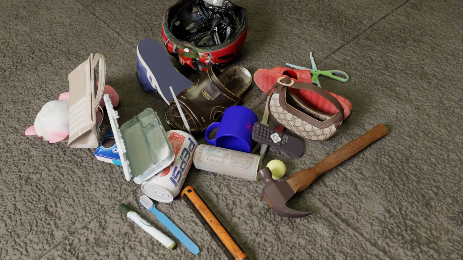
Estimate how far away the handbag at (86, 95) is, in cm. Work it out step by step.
Edge pixels: (91, 53), (87, 147)
Actual size across the line of sight ≈ 19.5 cm
Apparent size = √((91 − 87)² + (147 − 53)²) = 94 px
Focal length ≈ 330 px
Depth = focal length × actual size ÷ apparent size = 330 × 19.5 ÷ 94 = 68.5 cm
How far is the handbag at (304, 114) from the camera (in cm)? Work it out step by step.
Edge pixels: (271, 88), (337, 128)
Actual size across the line of sight ≈ 16.3 cm
Apparent size = √((337 − 271)² + (128 − 88)²) = 77 px
Depth = focal length × actual size ÷ apparent size = 330 × 16.3 ÷ 77 = 69.9 cm
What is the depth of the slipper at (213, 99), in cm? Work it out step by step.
Edge pixels: (170, 127), (246, 69)
Actual size across the line of sight ≈ 22.5 cm
Apparent size = √((246 − 170)² + (127 − 69)²) = 96 px
Depth = focal length × actual size ÷ apparent size = 330 × 22.5 ÷ 96 = 77.3 cm
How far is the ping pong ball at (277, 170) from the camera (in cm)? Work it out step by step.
Edge pixels: (272, 159), (282, 177)
Actual size across the line of sight ≈ 4.1 cm
Apparent size = √((282 − 272)² + (177 − 159)²) = 21 px
Depth = focal length × actual size ÷ apparent size = 330 × 4.1 ÷ 21 = 64.4 cm
